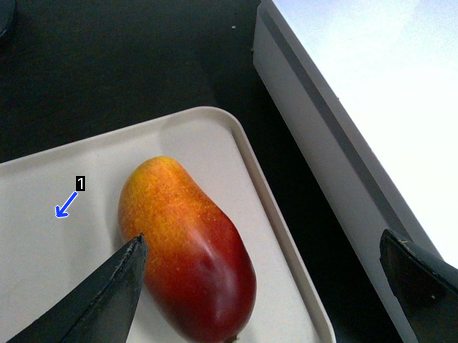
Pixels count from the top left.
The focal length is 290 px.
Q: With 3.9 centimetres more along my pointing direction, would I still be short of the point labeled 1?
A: yep
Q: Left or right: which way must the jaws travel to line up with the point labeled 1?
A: left
